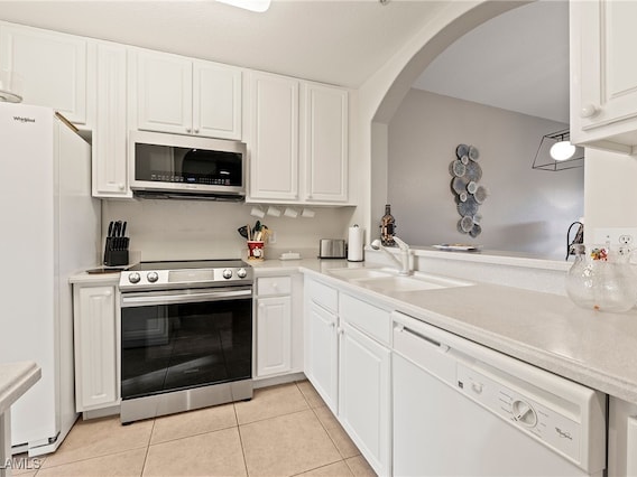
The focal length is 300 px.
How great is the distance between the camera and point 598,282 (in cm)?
96

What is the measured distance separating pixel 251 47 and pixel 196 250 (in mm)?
1606

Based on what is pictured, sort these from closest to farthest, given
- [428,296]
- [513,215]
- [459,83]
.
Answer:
[428,296] → [459,83] → [513,215]

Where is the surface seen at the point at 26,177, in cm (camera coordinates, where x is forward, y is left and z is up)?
(153, 145, 30)

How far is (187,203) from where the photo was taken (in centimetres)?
254

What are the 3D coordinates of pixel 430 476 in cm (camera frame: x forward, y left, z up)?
(100, -37, -78)

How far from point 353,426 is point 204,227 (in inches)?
74.0

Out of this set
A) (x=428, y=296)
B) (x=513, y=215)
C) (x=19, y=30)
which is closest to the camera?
(x=428, y=296)

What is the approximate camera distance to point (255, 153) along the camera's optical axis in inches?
96.1

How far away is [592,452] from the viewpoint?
573mm

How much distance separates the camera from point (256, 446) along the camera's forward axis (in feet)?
5.41

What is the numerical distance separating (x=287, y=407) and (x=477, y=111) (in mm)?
3627

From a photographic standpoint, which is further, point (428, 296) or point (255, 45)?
point (255, 45)

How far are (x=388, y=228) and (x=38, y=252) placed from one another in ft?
7.10

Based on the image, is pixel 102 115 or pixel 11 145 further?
pixel 102 115

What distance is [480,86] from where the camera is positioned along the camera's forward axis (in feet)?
10.3

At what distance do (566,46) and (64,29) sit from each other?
3.69m

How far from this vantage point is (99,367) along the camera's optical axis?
1829mm

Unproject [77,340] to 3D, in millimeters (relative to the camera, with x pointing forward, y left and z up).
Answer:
(1783, 1391, -594)

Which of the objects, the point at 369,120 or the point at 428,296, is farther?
the point at 369,120

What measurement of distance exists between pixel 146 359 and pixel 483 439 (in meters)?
1.85

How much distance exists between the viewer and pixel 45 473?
1468mm

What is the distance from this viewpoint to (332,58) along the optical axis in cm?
230
